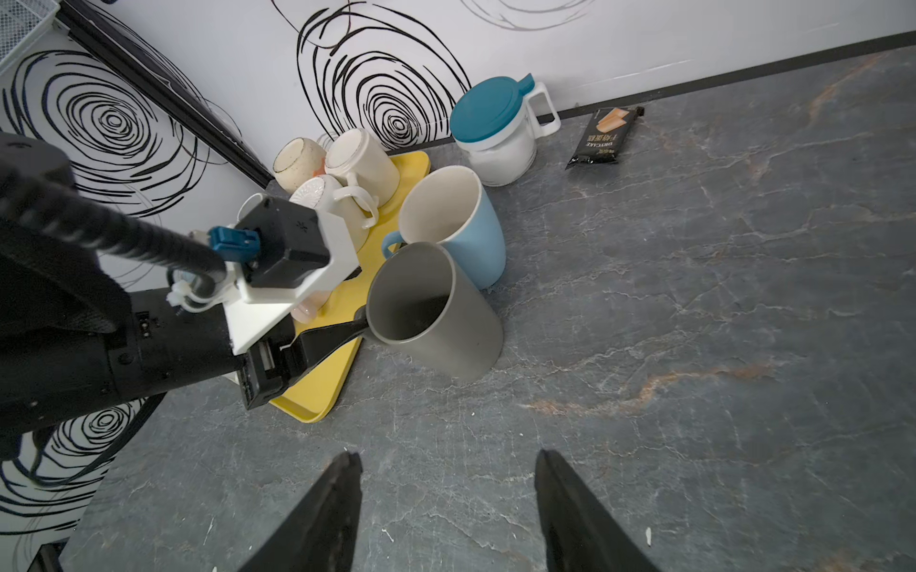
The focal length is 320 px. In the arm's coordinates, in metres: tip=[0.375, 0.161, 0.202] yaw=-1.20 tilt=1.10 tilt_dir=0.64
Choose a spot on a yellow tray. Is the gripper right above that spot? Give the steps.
Yellow tray: at (310, 398)
Where the gripper would land: (561, 487)
Offset right in the picture ≈ -0.279 m
Offset up in the picture ≈ 0.093 m
Picture right, in the arm's axes = (cos(yaw), sin(yaw)) = (cos(-1.20), sin(-1.20)) = (0.362, -0.932)
Picture up, in the arm's axes = (-sin(yaw), cos(yaw)) = (0.932, 0.362)
Move = offset right · picture right + offset up · picture up = -0.279 · (0.362, -0.932) + 0.093 · (0.932, 0.362) = (-0.014, 0.294) m
Target = tip + move = (0.375, 0.161) + (-0.014, 0.294) = (0.361, 0.455) m
Distance to move = √((-0.014)² + 0.294²) = 0.294 m
Lined up (within 0.02 m)? 0.294 ≥ 0.02, so no
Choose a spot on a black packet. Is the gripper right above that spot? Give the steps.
Black packet: at (608, 126)
Where the gripper would land: (561, 487)
Offset right in the picture ≈ 0.114 m
Offset up in the picture ≈ 0.310 m
Picture right, in the arm's axes = (cos(yaw), sin(yaw)) = (cos(-1.20), sin(-1.20)) = (0.362, -0.932)
Picture up, in the arm's axes = (-sin(yaw), cos(yaw)) = (0.932, 0.362)
Move = offset right · picture right + offset up · picture up = 0.114 · (0.362, -0.932) + 0.310 · (0.932, 0.362) = (0.330, 0.006) m
Target = tip + move = (0.375, 0.161) + (0.330, 0.006) = (0.705, 0.167) m
Distance to move = √(0.330² + 0.006²) = 0.330 m
Lined up (within 0.02 m)? 0.330 ≥ 0.02, so no
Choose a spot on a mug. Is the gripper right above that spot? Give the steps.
Mug: at (446, 215)
Where the gripper would land: (561, 487)
Offset right in the picture ≈ -0.054 m
Offset up in the picture ≈ 0.214 m
Picture right, in the arm's axes = (cos(yaw), sin(yaw)) = (cos(-1.20), sin(-1.20)) = (0.362, -0.932)
Picture up, in the arm's axes = (-sin(yaw), cos(yaw)) = (0.932, 0.362)
Move = offset right · picture right + offset up · picture up = -0.054 · (0.362, -0.932) + 0.214 · (0.932, 0.362) = (0.180, 0.128) m
Target = tip + move = (0.375, 0.161) + (0.180, 0.128) = (0.555, 0.289) m
Distance to move = √(0.180² + 0.128²) = 0.221 m
Lined up (within 0.02 m)? 0.221 ≥ 0.02, so no
